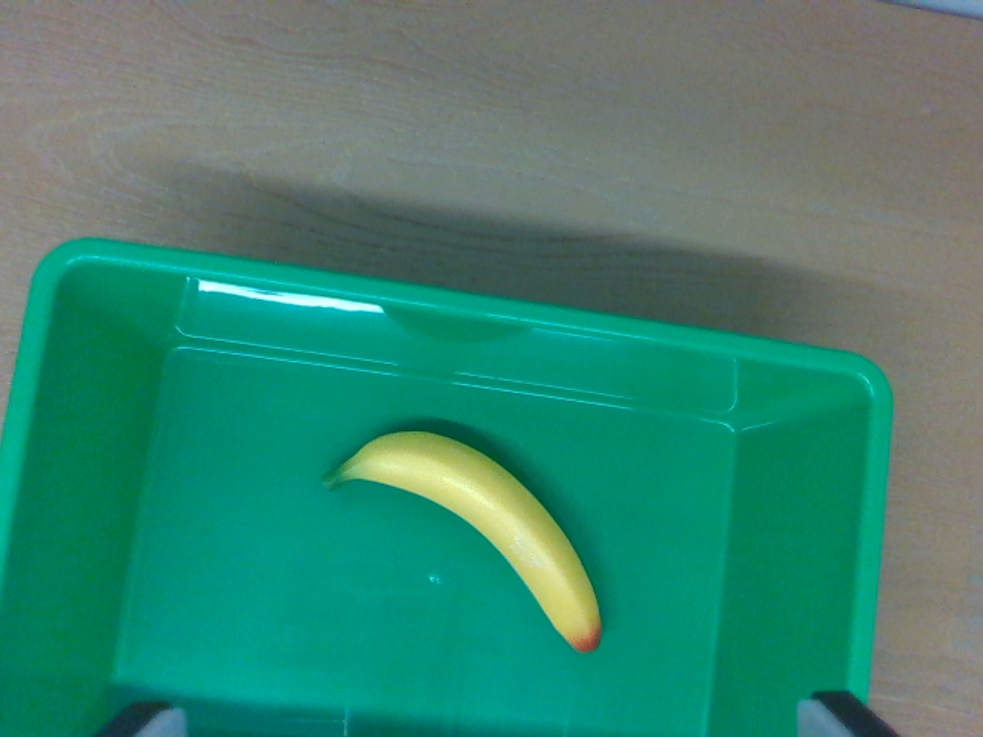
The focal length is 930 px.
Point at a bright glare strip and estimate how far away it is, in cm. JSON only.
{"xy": [301, 300], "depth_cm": 44.7}
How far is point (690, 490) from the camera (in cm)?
56.5
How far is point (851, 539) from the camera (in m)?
0.45
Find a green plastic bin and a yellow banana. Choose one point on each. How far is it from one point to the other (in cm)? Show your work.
Green plastic bin: at (182, 561), depth ≈ 53.6 cm
Yellow banana: at (435, 467), depth ≈ 51.9 cm
Offset across the image ≈ 15.5 cm
Depth offset = 53.6 - 51.9 = 1.7 cm
Straight-line distance = √(offset across the image² + depth offset²) = √(15.5² + 1.7²) = 15.6 cm
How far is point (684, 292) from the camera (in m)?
0.58
